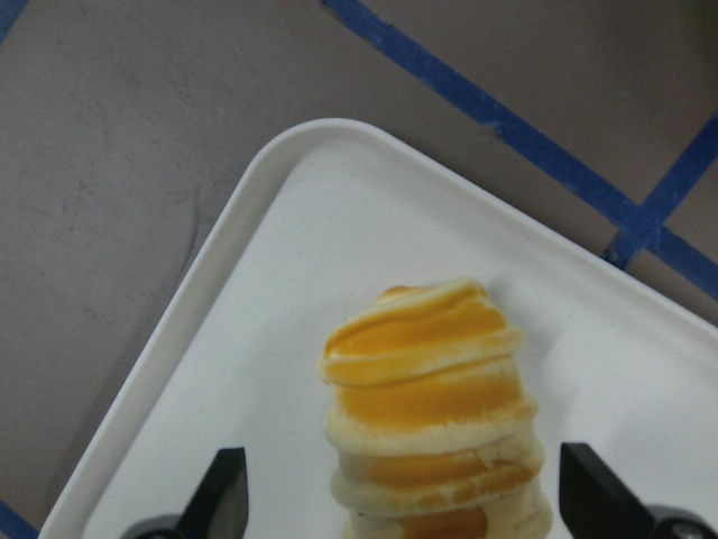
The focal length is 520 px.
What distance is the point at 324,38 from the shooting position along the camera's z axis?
189 mm

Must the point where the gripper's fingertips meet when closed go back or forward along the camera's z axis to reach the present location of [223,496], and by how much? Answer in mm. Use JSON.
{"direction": "back", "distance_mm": 39}

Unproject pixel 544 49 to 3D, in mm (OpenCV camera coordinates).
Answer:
(64, -76, 181)

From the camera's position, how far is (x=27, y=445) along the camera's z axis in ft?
0.675

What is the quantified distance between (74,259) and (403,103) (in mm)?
138

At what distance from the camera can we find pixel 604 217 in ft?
0.593

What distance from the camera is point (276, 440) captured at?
0.633 ft

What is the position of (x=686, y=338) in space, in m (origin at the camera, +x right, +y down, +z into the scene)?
(0.110, 0.023, 0.176)

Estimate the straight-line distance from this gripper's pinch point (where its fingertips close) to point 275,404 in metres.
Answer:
0.055

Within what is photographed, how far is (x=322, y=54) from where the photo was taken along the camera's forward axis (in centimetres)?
18.9

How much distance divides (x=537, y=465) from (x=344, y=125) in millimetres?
123

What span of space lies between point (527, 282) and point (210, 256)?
0.112 meters

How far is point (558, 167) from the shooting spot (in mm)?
182

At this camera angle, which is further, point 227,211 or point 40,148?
point 40,148

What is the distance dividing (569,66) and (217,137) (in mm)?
128

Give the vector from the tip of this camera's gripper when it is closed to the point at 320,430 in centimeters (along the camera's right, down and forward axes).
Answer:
(-2.7, 0.1, 3.1)

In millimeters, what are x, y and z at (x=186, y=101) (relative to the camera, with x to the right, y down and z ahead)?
(-65, -63, 195)

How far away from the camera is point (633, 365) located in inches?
7.04

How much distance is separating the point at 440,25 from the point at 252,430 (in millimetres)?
161

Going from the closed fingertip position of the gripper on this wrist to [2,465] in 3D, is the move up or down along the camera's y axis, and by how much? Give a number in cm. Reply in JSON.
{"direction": "down", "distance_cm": 2.1}

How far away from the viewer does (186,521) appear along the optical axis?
111 millimetres

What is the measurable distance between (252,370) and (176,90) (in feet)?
0.354

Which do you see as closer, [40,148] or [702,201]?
[702,201]

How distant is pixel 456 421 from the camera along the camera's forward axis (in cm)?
14.5
